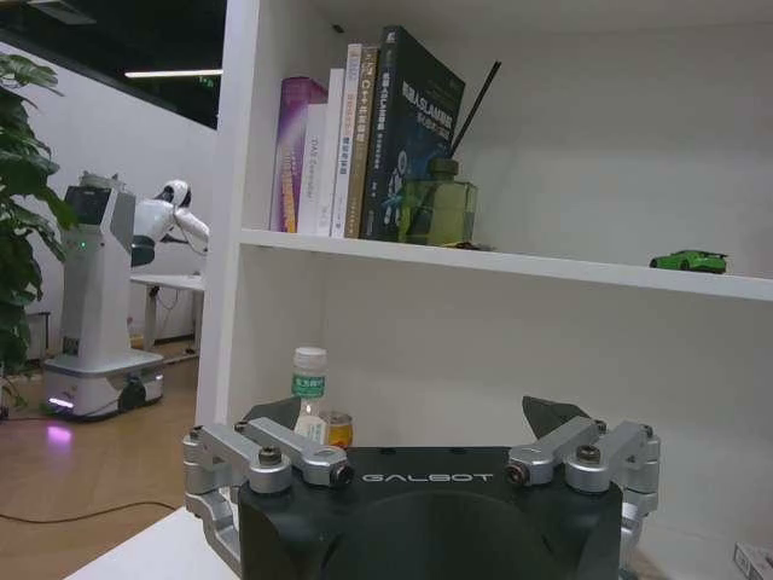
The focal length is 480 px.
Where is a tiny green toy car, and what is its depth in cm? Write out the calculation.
Position in the image: (689, 260)
Opposite edges: (653, 257), (728, 263)
Span in the image = sqrt((728 - 653)^2 + (263 - 257)^2) = 75 px
Physical span ≈ 7.7 cm
Depth = focal length * physical span / span in the image = 480 * 7.7 / 75 = 49.3 cm
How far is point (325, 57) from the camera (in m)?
0.72
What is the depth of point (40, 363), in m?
3.41
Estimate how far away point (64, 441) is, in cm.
235.8
